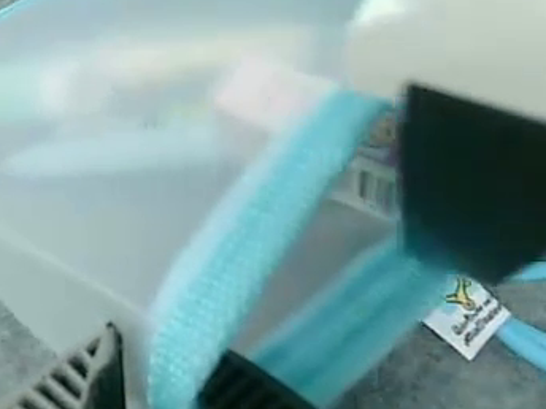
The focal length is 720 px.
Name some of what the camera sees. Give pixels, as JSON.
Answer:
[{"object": "stationery", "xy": [108, 105]}, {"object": "blue zip band", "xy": [249, 225]}, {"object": "pouch", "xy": [76, 146]}]

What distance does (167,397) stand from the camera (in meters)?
0.109

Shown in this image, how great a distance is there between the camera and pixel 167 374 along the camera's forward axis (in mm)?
109

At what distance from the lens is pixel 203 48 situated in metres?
0.245

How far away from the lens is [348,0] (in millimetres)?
273

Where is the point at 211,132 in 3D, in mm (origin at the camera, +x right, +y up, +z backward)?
(-18, 22, -214)

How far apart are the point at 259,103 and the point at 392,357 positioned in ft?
0.282

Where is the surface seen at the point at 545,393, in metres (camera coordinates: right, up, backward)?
(0.071, -0.050, -0.193)

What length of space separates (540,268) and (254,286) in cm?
12.4

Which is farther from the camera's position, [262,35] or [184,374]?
[262,35]

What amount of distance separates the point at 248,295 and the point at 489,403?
4.03 inches

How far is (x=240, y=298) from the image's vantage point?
0.116 meters

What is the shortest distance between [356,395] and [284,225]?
8.5cm

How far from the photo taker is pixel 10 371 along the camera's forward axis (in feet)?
0.632

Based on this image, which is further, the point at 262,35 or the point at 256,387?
the point at 262,35

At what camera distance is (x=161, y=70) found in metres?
0.237

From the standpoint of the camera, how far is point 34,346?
0.194m
